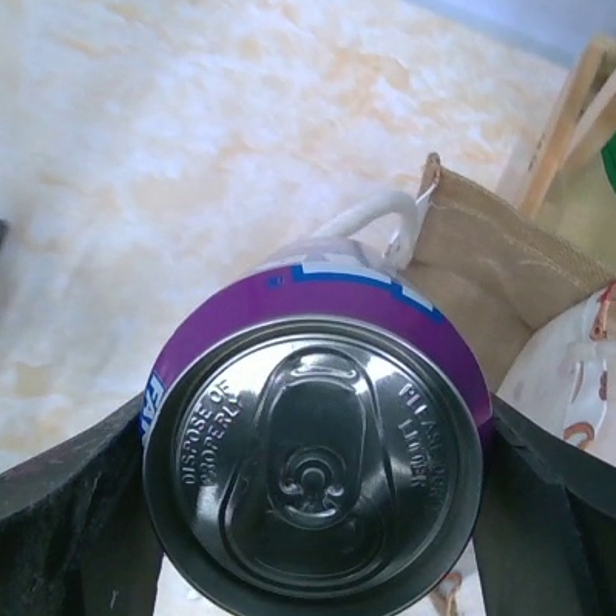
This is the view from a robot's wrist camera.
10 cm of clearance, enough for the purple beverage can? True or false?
true

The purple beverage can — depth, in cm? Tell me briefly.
10.1 cm from the camera.

